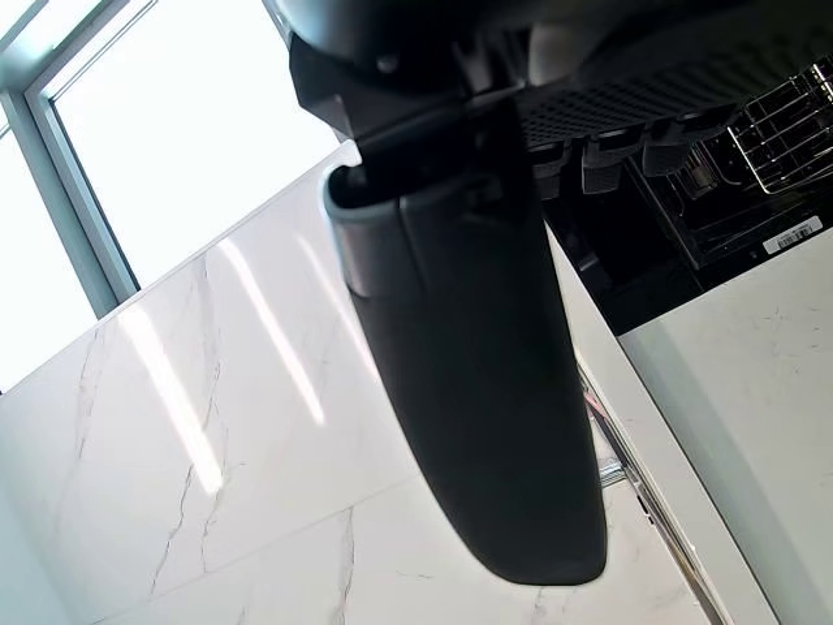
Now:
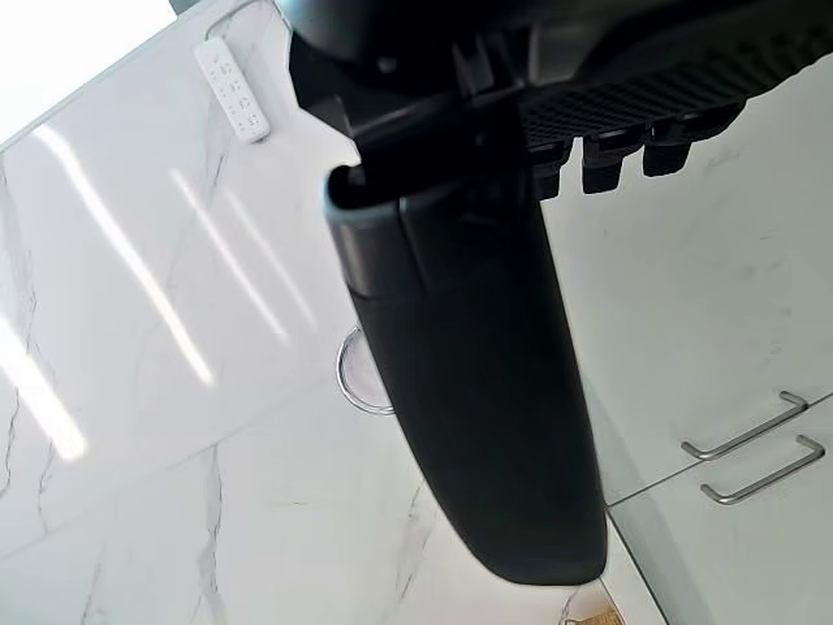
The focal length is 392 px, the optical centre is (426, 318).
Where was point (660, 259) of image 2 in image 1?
[814, 405]
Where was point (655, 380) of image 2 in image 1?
[817, 531]
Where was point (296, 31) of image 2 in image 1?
on the gripper
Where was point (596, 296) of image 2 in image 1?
[748, 444]
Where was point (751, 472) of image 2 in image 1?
out of view
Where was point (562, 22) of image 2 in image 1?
on the gripper
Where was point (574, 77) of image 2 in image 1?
on the gripper
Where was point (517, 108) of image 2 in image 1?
on the gripper
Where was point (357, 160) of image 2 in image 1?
hidden
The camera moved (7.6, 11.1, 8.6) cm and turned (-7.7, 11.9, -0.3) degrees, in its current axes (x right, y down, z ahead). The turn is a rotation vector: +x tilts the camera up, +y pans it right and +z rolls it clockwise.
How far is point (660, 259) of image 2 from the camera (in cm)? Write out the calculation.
Match in image 1: (814, 405)
Lens distortion: small
Corrected for the turn = (814, 405) rotated by (7.7, -11.9, 0.3) degrees = (673, 343)
Disparity in y = 343 - 259 = 84 px
Pixels from centre = 343 - 318 = 25 px
Depth = (focal length * move down - pixels from centre * move ahead) / disparity = (392 * 11.1 - 25 * 8.6) / 84 = (4351.2 - 215) / 84 = 4136.2 / 84 = 49.2 cm
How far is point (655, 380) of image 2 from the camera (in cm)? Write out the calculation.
Match in image 1: (817, 531)
Lens distortion: too large to triangulate
Depth by eye: about 49.8 cm
